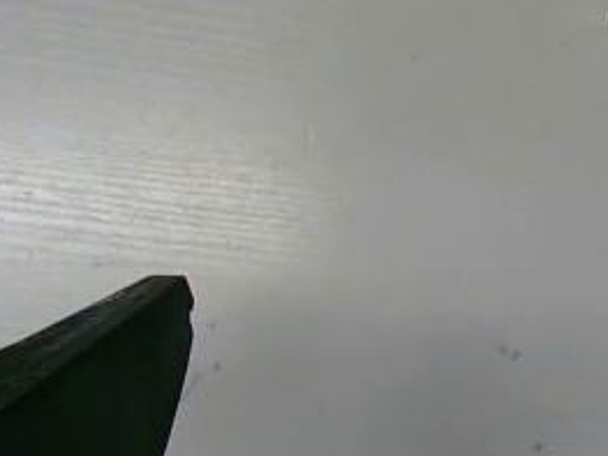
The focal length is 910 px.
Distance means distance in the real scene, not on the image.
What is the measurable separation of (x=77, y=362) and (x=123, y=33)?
0.266 metres

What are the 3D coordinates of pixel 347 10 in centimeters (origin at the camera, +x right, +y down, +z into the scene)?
(1.8, -8.8, 36.8)

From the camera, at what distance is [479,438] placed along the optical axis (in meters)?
0.362

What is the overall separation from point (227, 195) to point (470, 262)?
0.100 metres

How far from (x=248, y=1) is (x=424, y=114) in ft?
0.271

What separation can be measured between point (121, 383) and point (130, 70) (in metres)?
0.250

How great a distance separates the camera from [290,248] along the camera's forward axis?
0.362m

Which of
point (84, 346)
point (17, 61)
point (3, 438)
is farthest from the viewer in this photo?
point (17, 61)

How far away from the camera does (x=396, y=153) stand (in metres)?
0.366

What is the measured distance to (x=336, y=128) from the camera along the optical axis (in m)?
0.365

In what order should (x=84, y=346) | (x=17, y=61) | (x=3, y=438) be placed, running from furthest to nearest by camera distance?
(x=17, y=61), (x=84, y=346), (x=3, y=438)

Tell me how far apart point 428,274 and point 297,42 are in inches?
4.18

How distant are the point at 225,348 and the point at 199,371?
0.013 metres

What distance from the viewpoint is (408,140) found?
36.6cm

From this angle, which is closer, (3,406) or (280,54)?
(3,406)

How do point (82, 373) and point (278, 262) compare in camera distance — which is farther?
point (278, 262)

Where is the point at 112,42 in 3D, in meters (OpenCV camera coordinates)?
(-0.072, -0.071, 0.362)

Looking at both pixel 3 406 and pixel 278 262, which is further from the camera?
pixel 278 262

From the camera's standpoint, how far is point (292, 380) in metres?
0.359

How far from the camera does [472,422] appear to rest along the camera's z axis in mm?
362

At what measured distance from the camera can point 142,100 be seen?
0.362m

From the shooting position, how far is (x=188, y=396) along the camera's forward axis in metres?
0.357

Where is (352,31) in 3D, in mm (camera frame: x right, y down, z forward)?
(20, -79, 367)
